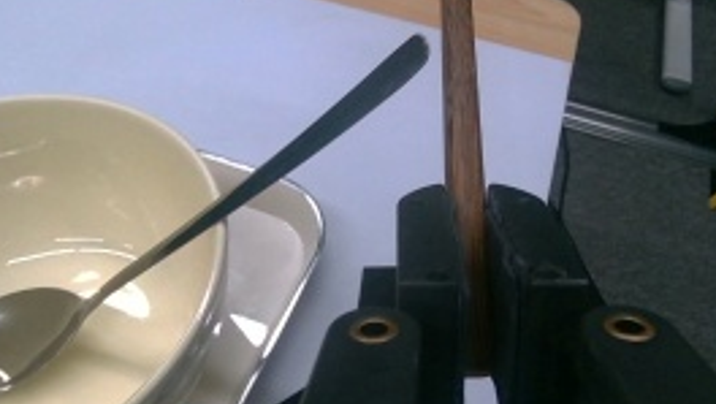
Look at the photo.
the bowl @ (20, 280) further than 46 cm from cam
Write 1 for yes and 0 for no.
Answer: 0
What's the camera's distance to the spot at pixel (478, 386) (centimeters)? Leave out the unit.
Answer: 20.9
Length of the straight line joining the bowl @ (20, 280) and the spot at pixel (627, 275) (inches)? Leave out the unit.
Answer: 38.8
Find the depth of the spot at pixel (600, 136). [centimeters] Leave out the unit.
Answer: 119.8
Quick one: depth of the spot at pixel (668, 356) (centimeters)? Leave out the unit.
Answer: 6.1
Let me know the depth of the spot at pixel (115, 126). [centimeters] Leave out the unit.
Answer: 19.5
